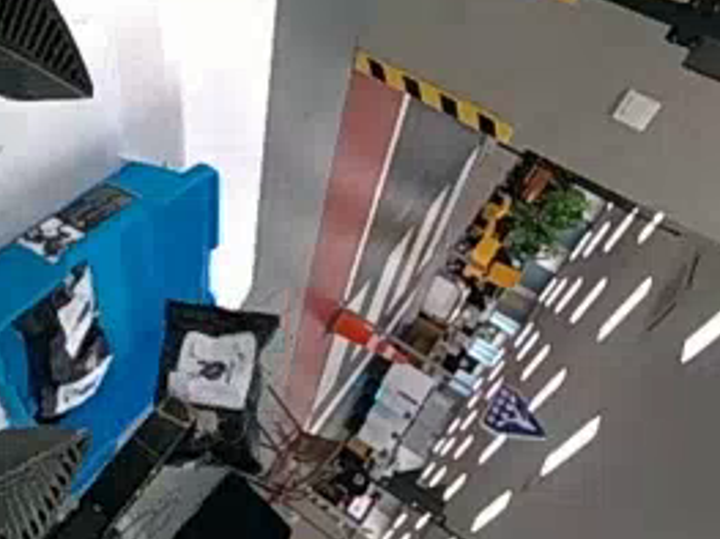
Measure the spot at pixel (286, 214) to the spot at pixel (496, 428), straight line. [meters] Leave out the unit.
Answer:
2.660
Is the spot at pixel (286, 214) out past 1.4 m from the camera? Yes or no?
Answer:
yes
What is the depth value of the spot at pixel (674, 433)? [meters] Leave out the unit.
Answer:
4.383
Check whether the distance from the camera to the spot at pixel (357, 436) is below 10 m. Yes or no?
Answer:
yes
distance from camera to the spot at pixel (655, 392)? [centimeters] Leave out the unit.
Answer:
500.2
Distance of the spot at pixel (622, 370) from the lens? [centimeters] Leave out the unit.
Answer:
583.1
